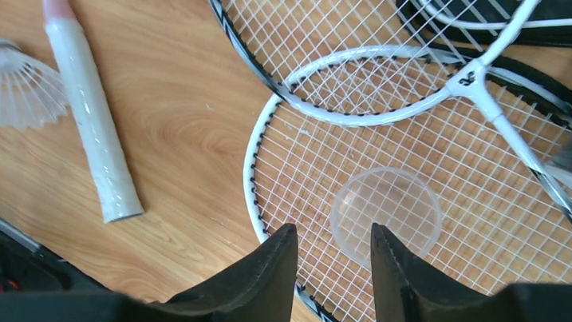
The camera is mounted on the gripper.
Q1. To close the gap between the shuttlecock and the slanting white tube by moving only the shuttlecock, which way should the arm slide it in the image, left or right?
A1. Right

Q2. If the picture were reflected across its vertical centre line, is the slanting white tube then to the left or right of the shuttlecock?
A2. Left

